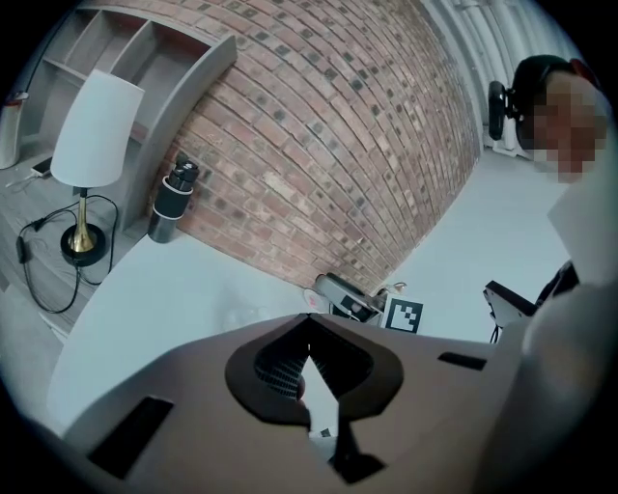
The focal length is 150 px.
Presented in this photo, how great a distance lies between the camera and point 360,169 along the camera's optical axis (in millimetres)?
528

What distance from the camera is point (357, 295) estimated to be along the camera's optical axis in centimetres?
23.1

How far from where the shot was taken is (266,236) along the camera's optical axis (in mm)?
568

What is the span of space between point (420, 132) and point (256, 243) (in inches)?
36.61

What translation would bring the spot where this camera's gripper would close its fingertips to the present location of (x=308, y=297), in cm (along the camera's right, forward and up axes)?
(-0.1, 62.8, -22.9)

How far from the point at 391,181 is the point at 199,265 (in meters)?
0.85

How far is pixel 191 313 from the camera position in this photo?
0.29m

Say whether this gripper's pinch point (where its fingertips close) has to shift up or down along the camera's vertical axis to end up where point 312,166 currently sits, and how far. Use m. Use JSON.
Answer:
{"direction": "up", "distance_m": 0.326}

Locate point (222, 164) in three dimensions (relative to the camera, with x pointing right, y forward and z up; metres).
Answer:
(-0.266, 0.389, 0.251)

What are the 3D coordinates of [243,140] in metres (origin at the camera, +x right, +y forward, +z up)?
(-0.194, 0.371, 0.318)

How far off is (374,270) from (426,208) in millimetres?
536

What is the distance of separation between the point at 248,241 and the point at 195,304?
0.30m

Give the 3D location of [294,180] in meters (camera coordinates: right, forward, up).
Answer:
(-0.043, 0.487, 0.222)

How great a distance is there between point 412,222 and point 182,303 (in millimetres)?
1136

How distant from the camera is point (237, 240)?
0.54 m

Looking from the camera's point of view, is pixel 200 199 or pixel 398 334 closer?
pixel 398 334

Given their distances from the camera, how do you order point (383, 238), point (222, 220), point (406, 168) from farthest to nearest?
point (383, 238)
point (406, 168)
point (222, 220)

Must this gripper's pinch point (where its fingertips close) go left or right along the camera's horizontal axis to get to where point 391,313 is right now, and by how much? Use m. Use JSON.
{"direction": "right", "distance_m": 0.117}

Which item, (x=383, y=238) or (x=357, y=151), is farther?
(x=383, y=238)

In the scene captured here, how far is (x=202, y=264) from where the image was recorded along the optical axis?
1.389ft

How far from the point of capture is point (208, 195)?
42.2 cm

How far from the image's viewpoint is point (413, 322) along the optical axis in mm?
171

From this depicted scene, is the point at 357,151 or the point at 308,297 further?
the point at 308,297

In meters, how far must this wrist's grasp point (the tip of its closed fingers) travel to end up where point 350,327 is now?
0.03

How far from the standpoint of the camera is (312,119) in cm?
39.0

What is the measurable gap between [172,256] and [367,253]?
881mm

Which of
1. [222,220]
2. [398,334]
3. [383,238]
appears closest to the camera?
[398,334]
